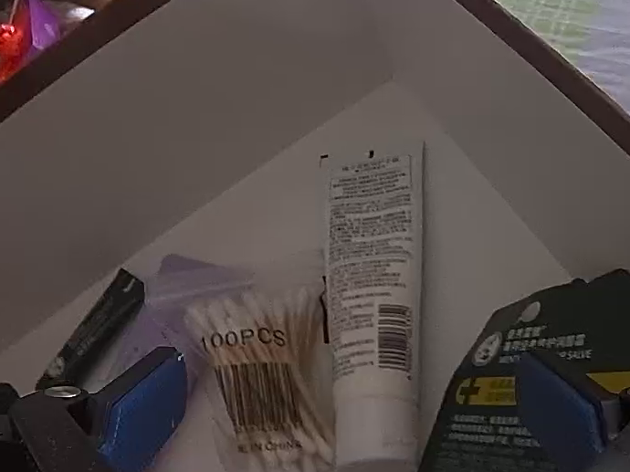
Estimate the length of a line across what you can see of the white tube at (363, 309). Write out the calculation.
Actual size ≈ 3.3 cm
Edges: (328, 309), (419, 309)
Size in the image = 419 − 328 = 91 px
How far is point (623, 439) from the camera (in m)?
0.08
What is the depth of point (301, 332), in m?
0.24
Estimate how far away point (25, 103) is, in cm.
22.2
